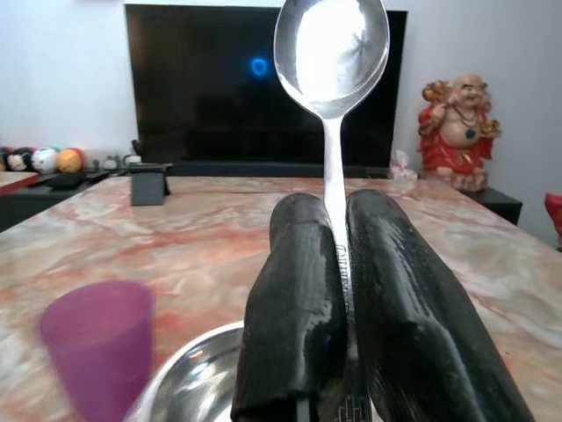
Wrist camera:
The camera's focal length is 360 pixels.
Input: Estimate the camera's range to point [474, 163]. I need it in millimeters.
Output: 1242 millimeters.
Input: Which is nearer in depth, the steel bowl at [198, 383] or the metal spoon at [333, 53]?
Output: The metal spoon.
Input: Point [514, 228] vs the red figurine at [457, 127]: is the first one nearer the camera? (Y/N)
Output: Y.
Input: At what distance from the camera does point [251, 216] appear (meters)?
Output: 0.583 meters.
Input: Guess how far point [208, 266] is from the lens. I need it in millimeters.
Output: 421 millimeters.
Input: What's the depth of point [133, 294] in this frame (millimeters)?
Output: 231 millimeters.
